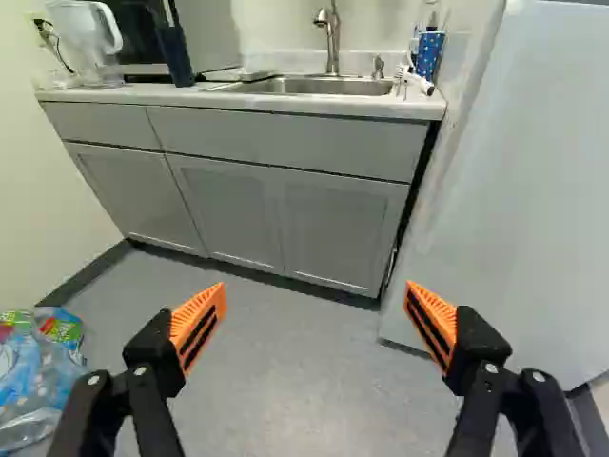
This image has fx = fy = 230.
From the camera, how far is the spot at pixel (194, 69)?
Approx. 0.872 m.
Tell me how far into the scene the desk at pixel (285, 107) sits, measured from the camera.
Approx. 0.630 m.
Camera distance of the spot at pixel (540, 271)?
Approx. 0.556 m.
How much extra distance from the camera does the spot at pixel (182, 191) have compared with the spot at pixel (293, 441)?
Approx. 0.279 m.
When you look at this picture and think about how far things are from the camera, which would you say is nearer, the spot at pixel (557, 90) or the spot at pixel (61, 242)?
The spot at pixel (557, 90).
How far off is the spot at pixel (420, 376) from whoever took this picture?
Approx. 0.800 m.
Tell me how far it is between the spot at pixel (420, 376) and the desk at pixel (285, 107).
Approx. 0.980 m.
